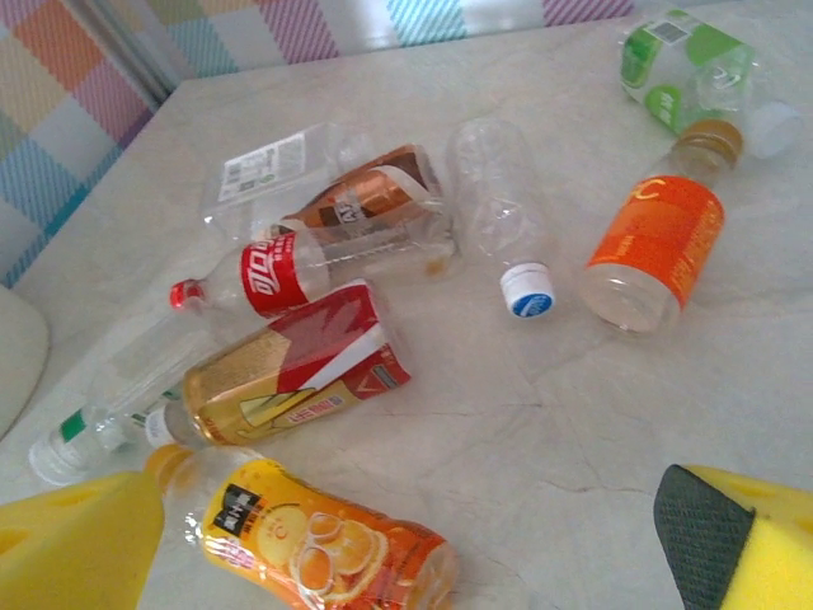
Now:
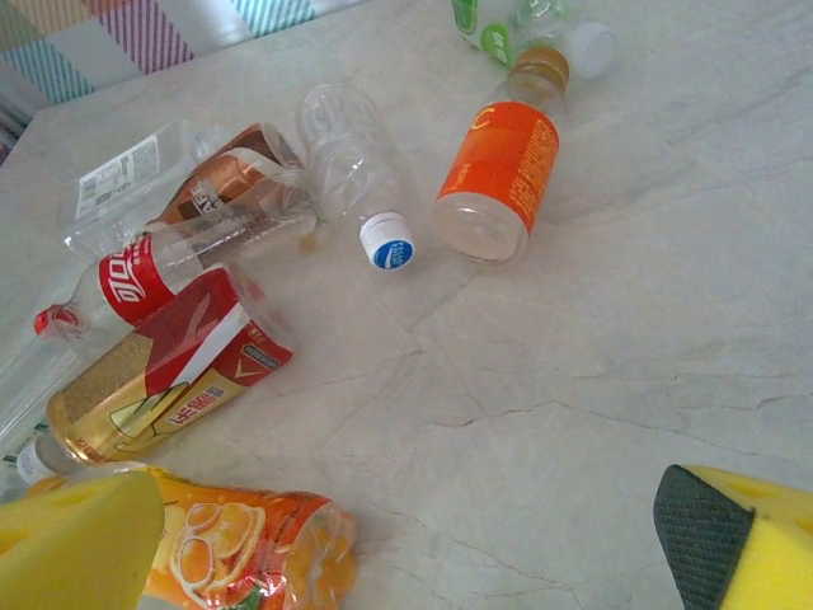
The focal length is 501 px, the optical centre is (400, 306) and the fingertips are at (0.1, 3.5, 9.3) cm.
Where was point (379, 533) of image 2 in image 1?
[477, 577]
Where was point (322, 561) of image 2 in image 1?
[430, 597]
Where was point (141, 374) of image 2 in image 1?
[275, 371]
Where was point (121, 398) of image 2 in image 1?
[252, 389]
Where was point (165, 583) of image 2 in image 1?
[280, 581]
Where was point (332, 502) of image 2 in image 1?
[446, 542]
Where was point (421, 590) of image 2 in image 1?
out of view
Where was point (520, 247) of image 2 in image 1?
[663, 324]
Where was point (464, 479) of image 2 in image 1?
[571, 546]
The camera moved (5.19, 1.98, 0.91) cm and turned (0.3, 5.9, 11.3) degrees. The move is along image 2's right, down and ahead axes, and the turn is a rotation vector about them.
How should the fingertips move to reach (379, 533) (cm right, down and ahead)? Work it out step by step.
Same point in image 1: (477, 577)
Lens distortion: small
With the camera's turn undone = (477, 577) rotated by (-0.3, -5.9, -11.3) degrees = (476, 561)
Disparity in x = 476 - 379 = 97 px
Pixels from centre = 476 - 400 = 76 px
Depth = (focal length × move right - pixels from centre × move ahead) / disparity = (501 × 5.19 - 76 × 0.91) / 97 = (2600.19 - 69.16) / 97 = 2531.03 / 97 = 26.1 cm
Right of the camera = (x - centre x) × depth / focal length = (379 - 400) × 26.1 / 501 = -1.1 cm
Down from the camera = (y - centre y) × depth / focal length = (533 - 306) × 26.1 / 501 = 11.8 cm
Offset = (right, down, depth) - fingertips = (-1.1, 11.8, 26.1) - (0.1, 3.5, 9.3) = (-1.2, 8.3, 16.8) cm
Is that point where the fingertips would close? no
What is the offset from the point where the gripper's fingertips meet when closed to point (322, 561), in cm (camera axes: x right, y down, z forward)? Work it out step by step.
Same point in image 1: (430, 597)
Lens distortion: small
With the camera's turn undone = (430, 597) rotated by (-0.3, -5.9, -11.3) degrees = (435, 592)
Disparity in x = 435 - 322 = 113 px
Pixels from centre = 435 - 400 = 35 px
Depth = (focal length × move right - pixels from centre × move ahead) / disparity = (501 × 5.19 - 35 × 0.91) / 113 = (2600.19 - 31.85) / 113 = 2568.34 / 113 = 22.7 cm
Right of the camera = (x - centre x) × depth / focal length = (322 - 400) × 22.7 / 501 = -3.5 cm
Down from the camera = (y - centre y) × depth / focal length = (561 - 306) × 22.7 / 501 = 11.6 cm
Offset = (right, down, depth) - fingertips = (-3.5, 11.6, 22.7) - (0.1, 3.5, 9.3) = (-3.6, 8.1, 13.4) cm
Is that point where the fingertips would close? no
